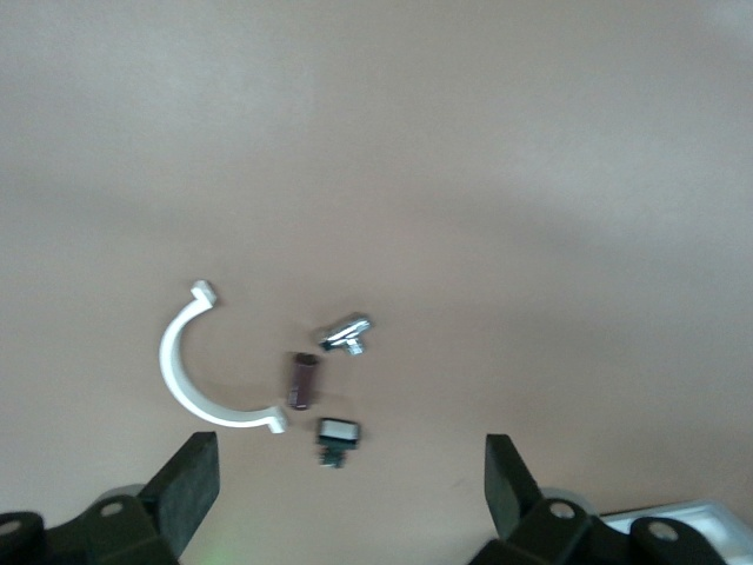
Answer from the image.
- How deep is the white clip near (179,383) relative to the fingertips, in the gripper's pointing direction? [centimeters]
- 35.3 cm
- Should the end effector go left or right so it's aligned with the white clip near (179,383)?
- left
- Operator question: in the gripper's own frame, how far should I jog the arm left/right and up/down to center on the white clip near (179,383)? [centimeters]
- 22.2 cm to the left, then 7.9 cm down
